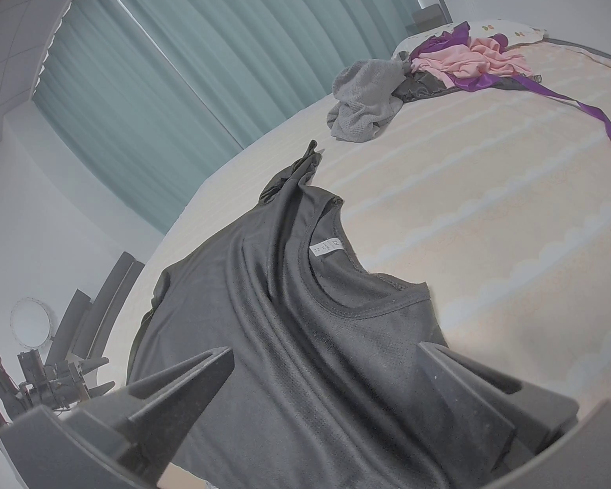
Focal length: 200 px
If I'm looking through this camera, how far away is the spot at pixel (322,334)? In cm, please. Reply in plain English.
Somewhere near 15.7 centimeters.
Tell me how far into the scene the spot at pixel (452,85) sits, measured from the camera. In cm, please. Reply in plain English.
The depth is 29.1 centimeters.
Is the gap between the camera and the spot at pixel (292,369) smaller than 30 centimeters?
Yep.
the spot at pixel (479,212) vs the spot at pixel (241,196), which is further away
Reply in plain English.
The spot at pixel (241,196) lies farther out.
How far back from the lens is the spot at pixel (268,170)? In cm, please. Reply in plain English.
55.0 centimeters or so.
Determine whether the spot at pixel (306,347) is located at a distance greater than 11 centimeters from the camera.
Yep.
